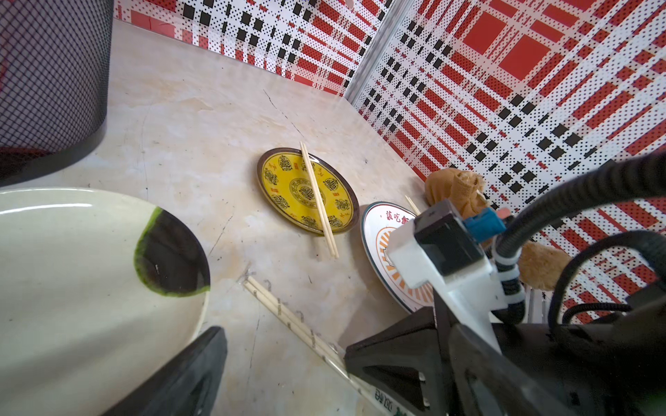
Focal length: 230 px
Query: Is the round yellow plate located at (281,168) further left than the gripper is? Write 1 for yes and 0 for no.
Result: 1
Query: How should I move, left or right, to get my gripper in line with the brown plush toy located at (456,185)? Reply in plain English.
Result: To center on the brown plush toy located at (456,185), the arm must translate right.
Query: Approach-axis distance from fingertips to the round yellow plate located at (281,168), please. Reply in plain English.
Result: To be level with the round yellow plate located at (281,168), the gripper must still advance 25.5 centimeters.
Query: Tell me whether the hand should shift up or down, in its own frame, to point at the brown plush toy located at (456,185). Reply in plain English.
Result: In the tool frame, the vertical direction toward the brown plush toy located at (456,185) is down.
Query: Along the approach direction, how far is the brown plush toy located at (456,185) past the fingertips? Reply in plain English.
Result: In the pointing direction, the distance still to close between the jaws and the brown plush toy located at (456,185) is 35.4 centimeters.
